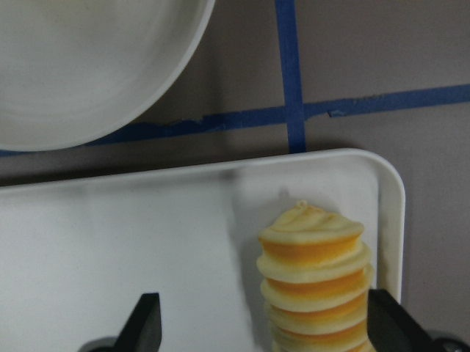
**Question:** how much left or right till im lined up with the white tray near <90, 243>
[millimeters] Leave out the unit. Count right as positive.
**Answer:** -104

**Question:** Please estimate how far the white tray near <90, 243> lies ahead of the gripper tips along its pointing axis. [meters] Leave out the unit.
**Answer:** 0.056

